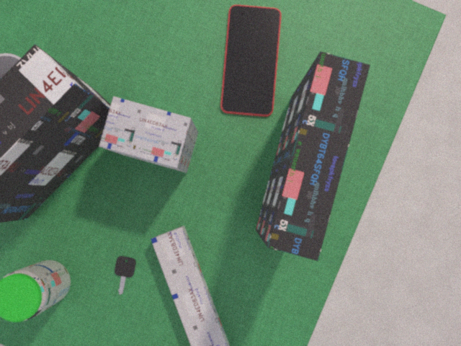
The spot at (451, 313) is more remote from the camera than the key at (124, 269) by 27.1 inches.
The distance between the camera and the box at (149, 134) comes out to 27.8 inches.
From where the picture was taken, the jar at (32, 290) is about 28.5 inches away.
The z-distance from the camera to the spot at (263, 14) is 34.2 inches.
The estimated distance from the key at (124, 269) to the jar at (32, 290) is 6.3 inches.
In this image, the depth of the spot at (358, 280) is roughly 61.1 inches.
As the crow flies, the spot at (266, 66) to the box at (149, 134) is 9.4 inches.
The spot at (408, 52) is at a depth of 34.4 inches.
